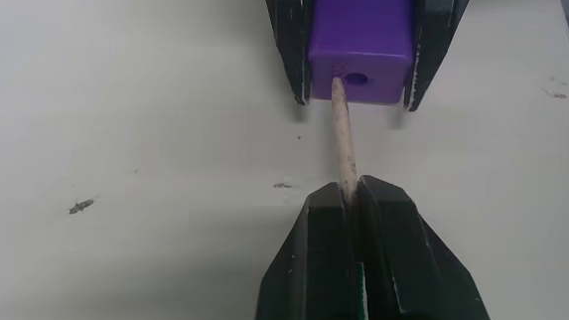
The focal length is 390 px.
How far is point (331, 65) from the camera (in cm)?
10.7
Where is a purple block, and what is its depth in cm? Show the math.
Position in the image: (360, 44)
Edge pixels: (312, 33), (412, 38)
Apparent size = sqrt((412 - 312)**2 + (38 - 33)**2) = 100 px
True size ~ 2.7 cm
Depth = focal length * true size / apparent size = 390 * 2.7 / 100 = 10.5 cm
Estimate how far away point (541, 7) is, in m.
0.141
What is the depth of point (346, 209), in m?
0.078
